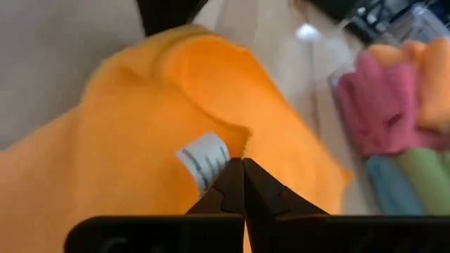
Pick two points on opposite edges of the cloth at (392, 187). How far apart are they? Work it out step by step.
Actual size ≈ 3.2 cm
Endpoints: (377, 195), (408, 180)
Size in the image = sqrt((408 - 377)^2 + (195 - 180)^2) = 34 px
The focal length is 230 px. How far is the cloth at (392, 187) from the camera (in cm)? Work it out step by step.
Distance from the camera = focal length * actual size / size in the image = 230 * 3.2 / 34 = 21.6 cm
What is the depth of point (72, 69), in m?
0.130
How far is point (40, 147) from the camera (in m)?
0.105
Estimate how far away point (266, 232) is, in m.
0.067
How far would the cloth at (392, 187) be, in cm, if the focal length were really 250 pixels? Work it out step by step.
Distance from the camera = focal length * actual size / size in the image = 250 * 3.2 / 34 = 23.5 cm
